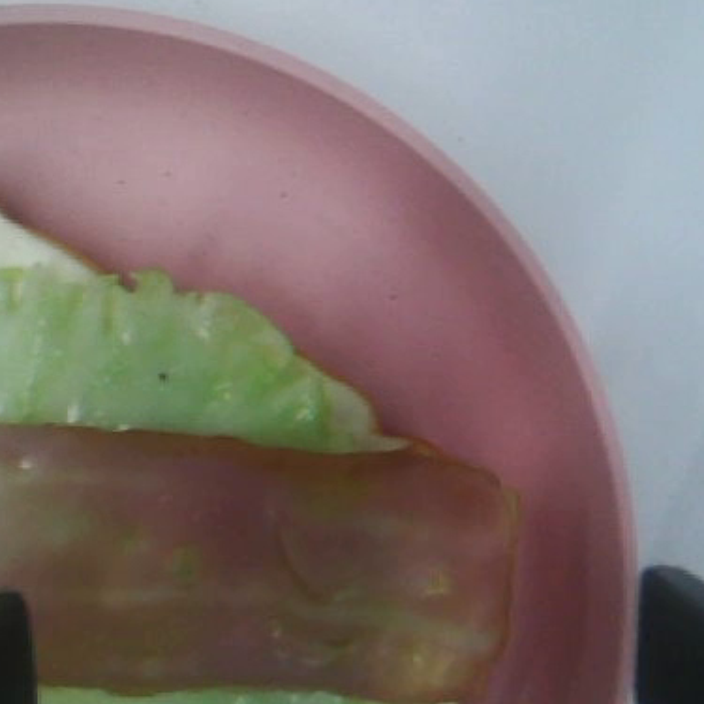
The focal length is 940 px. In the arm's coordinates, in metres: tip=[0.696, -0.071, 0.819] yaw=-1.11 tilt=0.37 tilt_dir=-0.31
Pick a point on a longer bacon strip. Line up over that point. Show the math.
Longer bacon strip: pixel (175, 562)
Going straight down, the gripper lands at: (261, 567)
Gap right in the picture ≈ -0.014 m
Gap up in the picture ≈ 0.001 m
Picture right, in the arm's axes = (cos(yaw), sin(yaw)) = (cos(-1.11), sin(-1.11)) = (0.445, -0.896)
Picture up, in the arm's axes = (-sin(yaw), cos(yaw)) = (0.896, 0.445)
Move = gap right · picture right + gap up · picture up = -0.014 · (0.445, -0.896) + 0.001 · (0.896, 0.445) = (-0.005, 0.013) m
Goal = tip + move = (0.696, -0.071) + (-0.005, 0.013) = (0.691, -0.058) m
Distance to move = √((-0.005)² + 0.013²) = 0.014 m
Lined up before the move (within 0.02 m)? 0.014 < 0.02, so yes
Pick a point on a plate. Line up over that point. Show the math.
Plate: pixel (183, 149)
Going straight down, the gripper lands at: (261, 567)
Gap right in the picture ≈ -0.006 m
Gap up in the picture ≈ 0.073 m
Picture right, in the arm's axes = (cos(yaw), sin(yaw)) = (cos(-1.11), sin(-1.11)) = (0.445, -0.896)
Picture up, in the arm's axes = (-sin(yaw), cos(yaw)) = (0.896, 0.445)
Move = gap right · picture right + gap up · picture up = -0.006 · (0.445, -0.896) + 0.073 · (0.896, 0.445) = (0.063, 0.038) m
Goal = tip + move = (0.696, -0.071) + (0.063, 0.038) = (0.759, -0.033) m
Distance to move = √(0.063² + 0.038²) = 0.074 m
Lined up before the move (within 0.02 m)? 0.074 ≥ 0.02, so no
